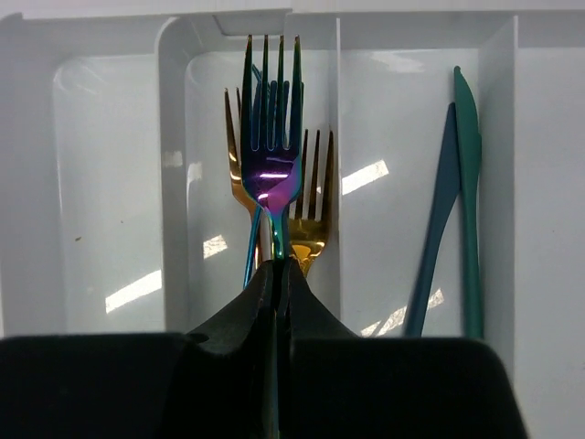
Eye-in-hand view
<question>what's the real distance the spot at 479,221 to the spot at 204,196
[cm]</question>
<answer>15.0</answer>
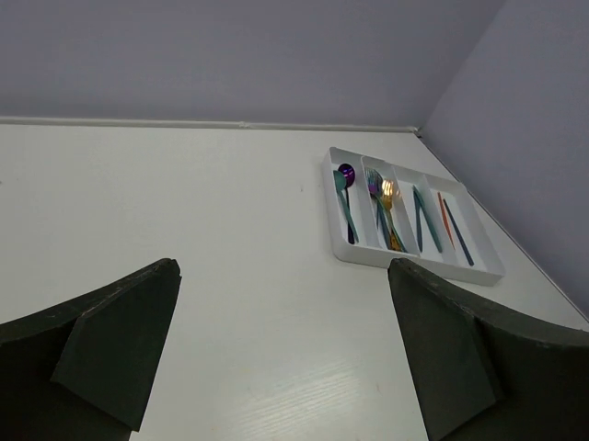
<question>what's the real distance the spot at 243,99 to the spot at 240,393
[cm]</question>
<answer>58.6</answer>
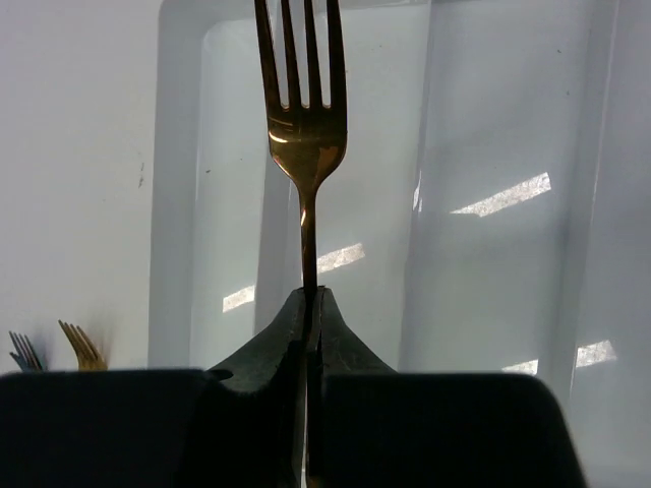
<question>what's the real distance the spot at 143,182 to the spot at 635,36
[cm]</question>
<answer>30.8</answer>
